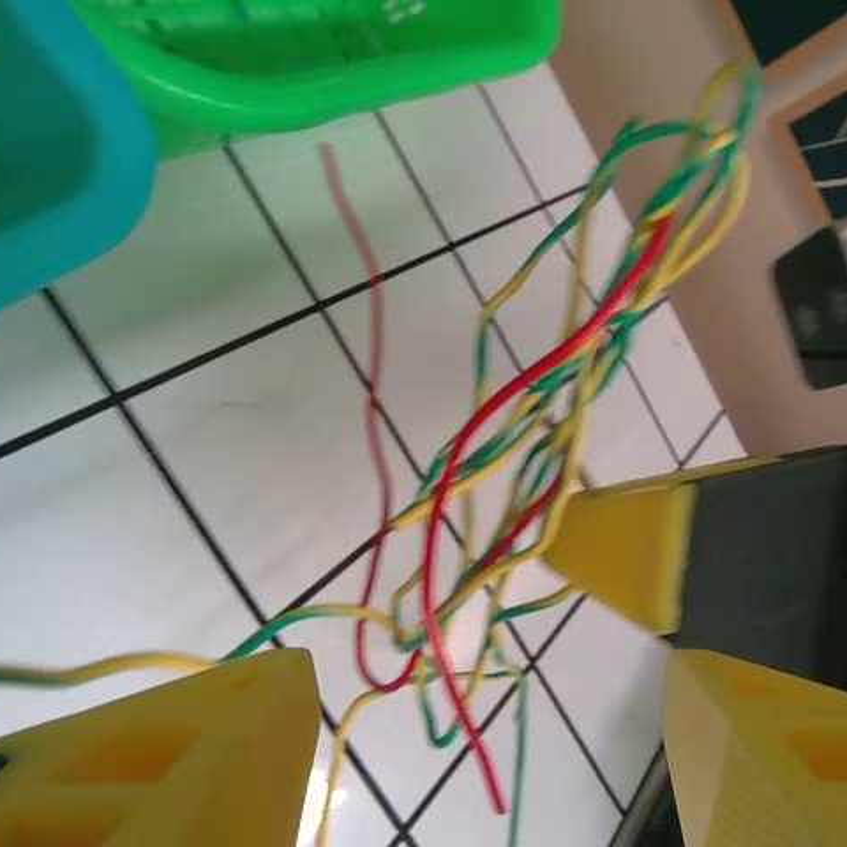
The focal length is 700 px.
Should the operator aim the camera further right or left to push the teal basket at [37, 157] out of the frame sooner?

right

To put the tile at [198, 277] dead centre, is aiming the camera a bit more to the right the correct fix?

no

